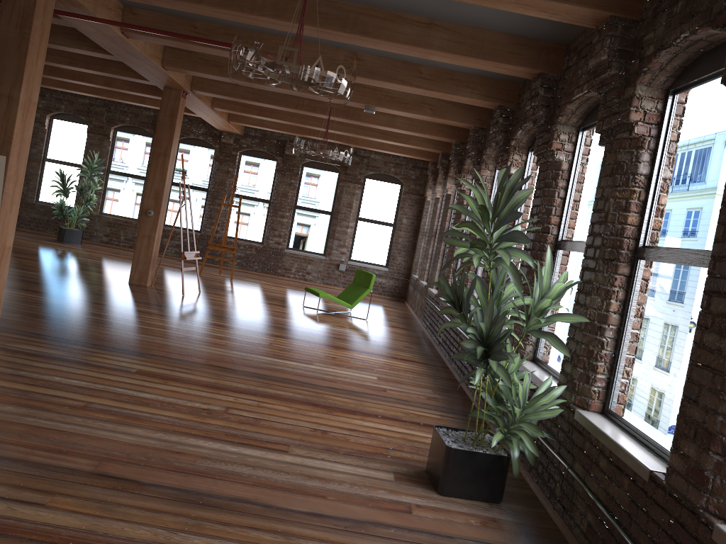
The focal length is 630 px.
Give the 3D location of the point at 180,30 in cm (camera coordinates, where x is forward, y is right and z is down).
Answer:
(673, -196, -228)

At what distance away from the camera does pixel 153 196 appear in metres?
9.69

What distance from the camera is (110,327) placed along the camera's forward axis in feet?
21.8

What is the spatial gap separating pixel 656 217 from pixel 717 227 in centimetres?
100

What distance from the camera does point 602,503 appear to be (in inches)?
130

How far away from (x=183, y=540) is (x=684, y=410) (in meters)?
2.30

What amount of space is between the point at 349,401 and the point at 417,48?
312 cm

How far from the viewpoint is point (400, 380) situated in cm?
671

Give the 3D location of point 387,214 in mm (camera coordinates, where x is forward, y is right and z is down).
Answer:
(14794, 576, -661)

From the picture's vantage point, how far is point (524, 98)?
6520 mm

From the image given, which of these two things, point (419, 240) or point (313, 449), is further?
point (419, 240)

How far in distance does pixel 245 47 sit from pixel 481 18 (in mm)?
2300

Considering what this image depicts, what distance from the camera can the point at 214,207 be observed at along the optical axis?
1452 centimetres

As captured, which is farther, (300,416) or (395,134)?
(395,134)

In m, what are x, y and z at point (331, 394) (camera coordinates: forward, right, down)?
(5.66, -0.28, 1.37)

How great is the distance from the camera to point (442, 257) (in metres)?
11.2

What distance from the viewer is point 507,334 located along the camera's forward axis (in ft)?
12.7

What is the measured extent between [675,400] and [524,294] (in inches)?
91.5

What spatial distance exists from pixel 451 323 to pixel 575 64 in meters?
2.45

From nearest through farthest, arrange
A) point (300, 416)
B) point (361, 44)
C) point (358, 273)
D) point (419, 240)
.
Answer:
point (300, 416)
point (361, 44)
point (358, 273)
point (419, 240)

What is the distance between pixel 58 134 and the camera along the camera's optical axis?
47.9 feet

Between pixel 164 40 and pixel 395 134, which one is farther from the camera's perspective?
pixel 395 134

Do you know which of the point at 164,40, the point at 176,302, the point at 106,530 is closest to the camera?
the point at 106,530
